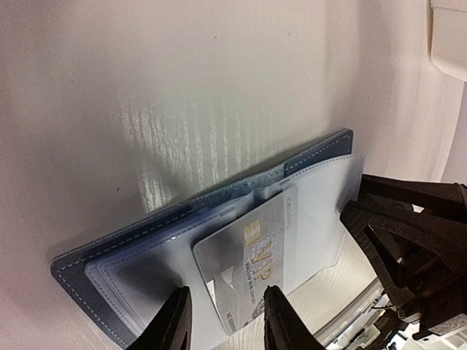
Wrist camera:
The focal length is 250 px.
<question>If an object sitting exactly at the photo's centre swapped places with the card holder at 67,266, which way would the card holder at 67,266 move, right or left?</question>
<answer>right</answer>
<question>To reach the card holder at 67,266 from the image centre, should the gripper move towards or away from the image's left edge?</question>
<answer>towards</answer>
